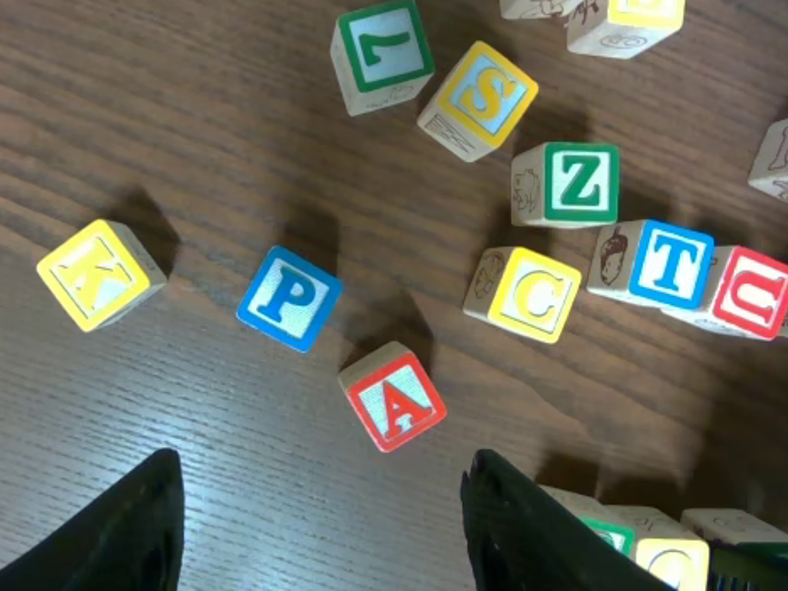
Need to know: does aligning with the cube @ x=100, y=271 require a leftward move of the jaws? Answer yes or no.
yes

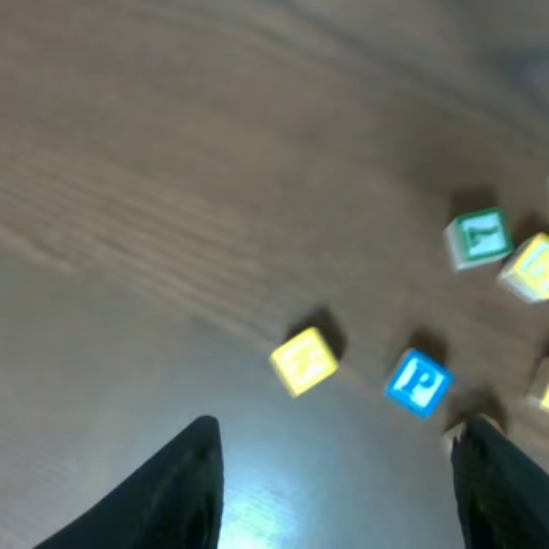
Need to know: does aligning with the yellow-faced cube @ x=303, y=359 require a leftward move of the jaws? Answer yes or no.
yes

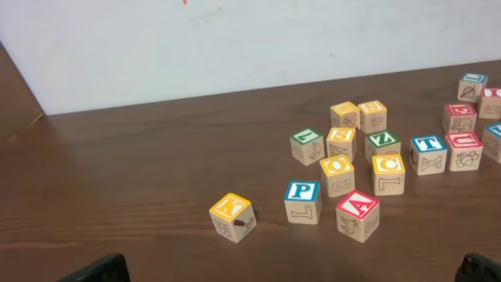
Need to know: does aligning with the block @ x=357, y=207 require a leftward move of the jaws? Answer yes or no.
no

